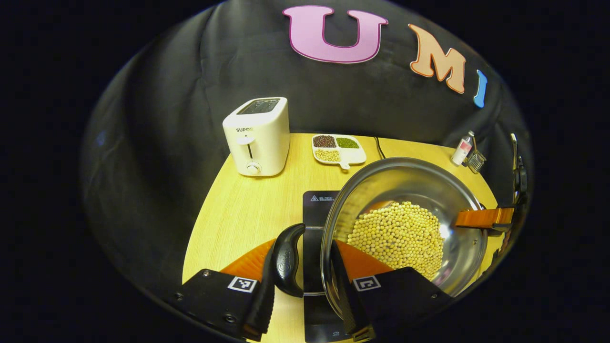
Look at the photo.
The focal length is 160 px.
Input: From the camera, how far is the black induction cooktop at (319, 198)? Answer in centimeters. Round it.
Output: approximately 26 centimeters
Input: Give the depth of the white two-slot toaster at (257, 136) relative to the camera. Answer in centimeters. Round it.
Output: approximately 27 centimeters
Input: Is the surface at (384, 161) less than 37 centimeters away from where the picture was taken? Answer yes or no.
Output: yes
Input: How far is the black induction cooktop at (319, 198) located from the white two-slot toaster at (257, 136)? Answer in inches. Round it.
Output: approximately 7 inches
